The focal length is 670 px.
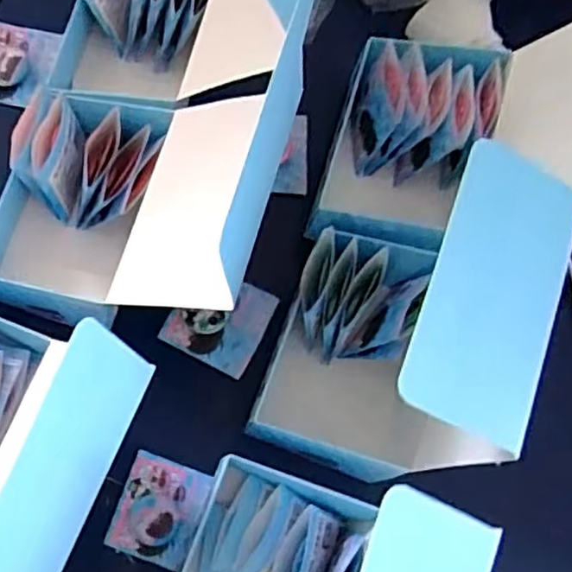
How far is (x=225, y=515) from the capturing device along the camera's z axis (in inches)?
16.95

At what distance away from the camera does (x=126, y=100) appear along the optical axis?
46.9 centimetres

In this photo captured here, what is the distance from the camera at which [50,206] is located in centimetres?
47.7

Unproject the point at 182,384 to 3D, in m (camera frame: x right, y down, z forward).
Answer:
(-0.076, 0.072, 0.472)

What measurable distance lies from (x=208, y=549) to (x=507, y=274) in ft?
0.79

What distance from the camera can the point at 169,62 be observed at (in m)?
0.55

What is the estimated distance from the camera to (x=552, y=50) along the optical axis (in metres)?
0.51

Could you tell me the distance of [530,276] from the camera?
359 millimetres

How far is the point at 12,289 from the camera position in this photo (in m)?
0.42

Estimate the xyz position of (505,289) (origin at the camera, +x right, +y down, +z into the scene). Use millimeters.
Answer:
(101, 5, 353)

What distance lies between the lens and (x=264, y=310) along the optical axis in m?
0.50

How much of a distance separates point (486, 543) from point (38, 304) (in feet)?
1.01

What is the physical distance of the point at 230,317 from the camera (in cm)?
48.2

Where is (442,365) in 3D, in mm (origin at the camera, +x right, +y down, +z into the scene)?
(69, 39, 324)

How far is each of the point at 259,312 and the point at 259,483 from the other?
12.8 centimetres
